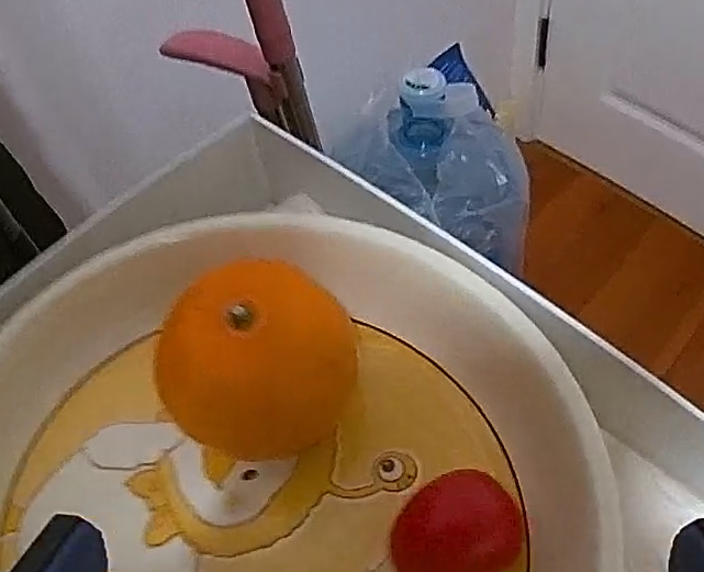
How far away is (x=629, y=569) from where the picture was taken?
0.17m

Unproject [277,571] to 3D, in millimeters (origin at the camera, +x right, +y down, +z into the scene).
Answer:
(-21, 79, 174)

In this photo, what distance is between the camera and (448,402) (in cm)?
19.8

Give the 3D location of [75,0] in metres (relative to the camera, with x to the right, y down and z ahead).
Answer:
(-0.279, -0.290, 0.594)

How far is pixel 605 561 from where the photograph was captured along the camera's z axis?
140mm

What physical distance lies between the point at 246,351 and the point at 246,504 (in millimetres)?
50

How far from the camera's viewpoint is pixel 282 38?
0.38m

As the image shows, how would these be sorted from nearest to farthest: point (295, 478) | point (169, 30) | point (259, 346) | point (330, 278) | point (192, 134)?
1. point (259, 346)
2. point (295, 478)
3. point (330, 278)
4. point (169, 30)
5. point (192, 134)

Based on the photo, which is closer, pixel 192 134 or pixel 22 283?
pixel 22 283

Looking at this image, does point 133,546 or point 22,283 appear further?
point 22,283

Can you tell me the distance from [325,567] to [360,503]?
0.02m

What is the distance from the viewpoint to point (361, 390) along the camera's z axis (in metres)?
0.20

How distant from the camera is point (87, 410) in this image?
208mm

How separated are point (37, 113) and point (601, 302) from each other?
0.91 meters

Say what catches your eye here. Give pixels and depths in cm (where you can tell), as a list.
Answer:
- water jug (445,169)
- white bowl (557,374): 17.1 cm
- small red fruit (453,529): 15.4 cm

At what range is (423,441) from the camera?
19.3cm

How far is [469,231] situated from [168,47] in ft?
1.43

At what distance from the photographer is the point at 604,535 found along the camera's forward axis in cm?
14.4
